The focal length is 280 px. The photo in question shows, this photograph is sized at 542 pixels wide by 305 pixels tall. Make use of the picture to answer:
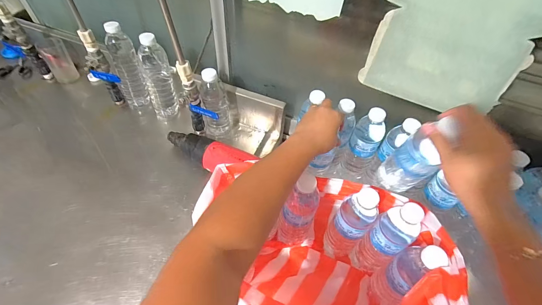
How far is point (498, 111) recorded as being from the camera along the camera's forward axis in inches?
28.15

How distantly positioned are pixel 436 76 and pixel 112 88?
2.400ft

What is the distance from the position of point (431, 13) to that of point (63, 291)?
29.48 inches

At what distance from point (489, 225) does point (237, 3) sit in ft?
1.824

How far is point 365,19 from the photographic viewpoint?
2.220ft

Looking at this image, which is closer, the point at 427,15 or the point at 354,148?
the point at 427,15

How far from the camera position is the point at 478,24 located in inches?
16.00

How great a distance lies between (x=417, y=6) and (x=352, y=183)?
296 millimetres

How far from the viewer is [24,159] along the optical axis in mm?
1158

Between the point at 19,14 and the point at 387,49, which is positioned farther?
the point at 19,14

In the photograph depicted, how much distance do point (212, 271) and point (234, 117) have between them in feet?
1.717

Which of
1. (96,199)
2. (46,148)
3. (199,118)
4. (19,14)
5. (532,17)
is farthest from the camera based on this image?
(46,148)

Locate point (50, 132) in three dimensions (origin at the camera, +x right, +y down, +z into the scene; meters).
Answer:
(-0.895, -0.083, 1.119)

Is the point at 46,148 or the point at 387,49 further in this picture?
the point at 46,148

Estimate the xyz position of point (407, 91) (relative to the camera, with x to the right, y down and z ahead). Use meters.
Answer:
(0.260, -0.116, 0.526)

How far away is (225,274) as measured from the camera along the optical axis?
0.244 meters

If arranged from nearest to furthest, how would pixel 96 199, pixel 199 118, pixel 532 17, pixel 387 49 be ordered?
pixel 532 17 < pixel 387 49 < pixel 96 199 < pixel 199 118

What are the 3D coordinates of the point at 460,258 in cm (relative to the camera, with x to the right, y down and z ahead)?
(25.3, 14.2, 36.8)

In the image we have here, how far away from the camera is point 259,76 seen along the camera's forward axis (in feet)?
2.199

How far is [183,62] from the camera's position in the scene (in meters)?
0.531

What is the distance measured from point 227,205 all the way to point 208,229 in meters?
0.032

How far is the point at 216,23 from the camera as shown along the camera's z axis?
0.579 metres

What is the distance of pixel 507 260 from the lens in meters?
0.284
